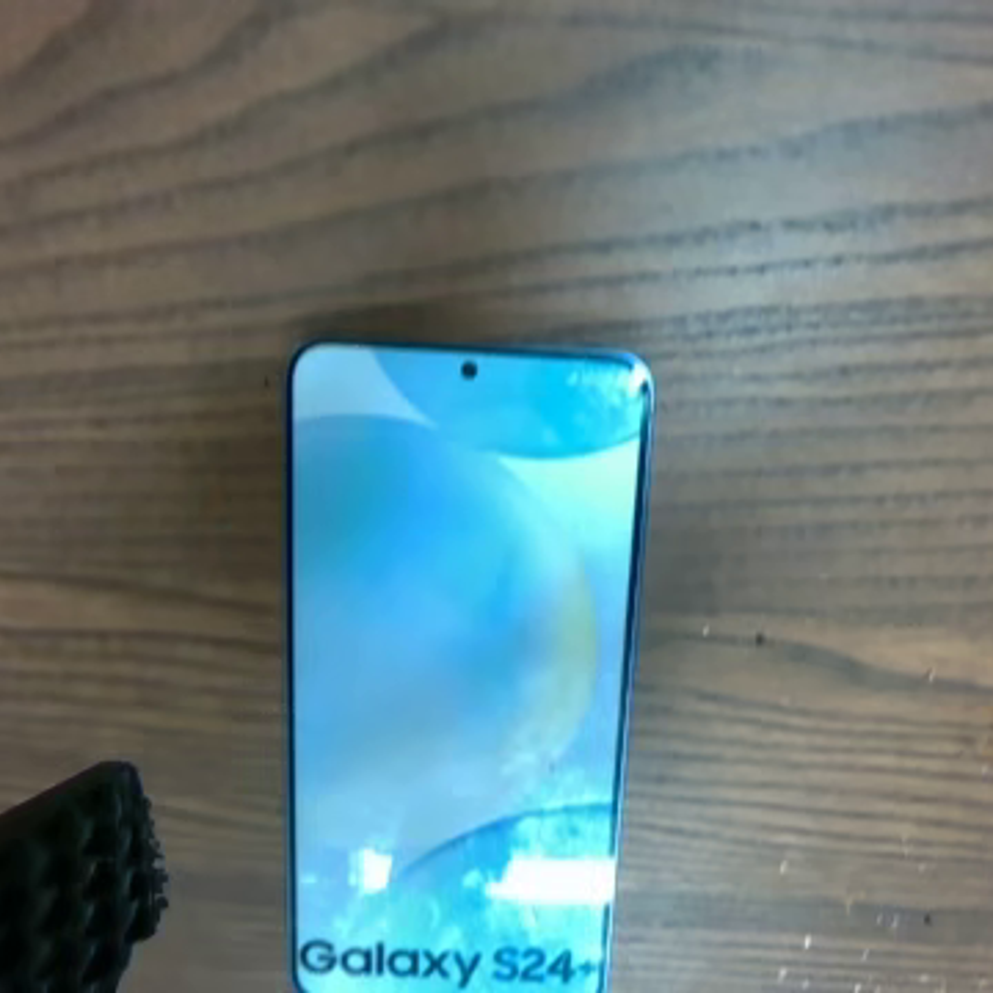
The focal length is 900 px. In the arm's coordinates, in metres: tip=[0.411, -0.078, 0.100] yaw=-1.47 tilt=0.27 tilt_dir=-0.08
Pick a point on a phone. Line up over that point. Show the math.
Phone: pixel (467, 663)
Spot straight below the gripper: (559, 570)
Offset right in the picture ≈ -0.020 m
Offset up in the picture ≈ -0.021 m
Picture right, in the arm's axes = (cos(yaw), sin(yaw)) = (cos(-1.47), sin(-1.47)) = (0.101, -0.995)
Picture up, in the arm's axes = (-sin(yaw), cos(yaw)) = (0.995, 0.101)
Move = offset right · picture right + offset up · picture up = -0.020 · (0.101, -0.995) + (-0.021) · (0.995, 0.101) = (-0.023, 0.018) m
Target = tip + move = (0.411, -0.078) + (-0.023, 0.018) = (0.388, -0.060) m
Length of the move = √((-0.023)² + 0.018²) = 0.029 m
Lined up already (within 0.02 m)? 0.029 ≥ 0.02, so no
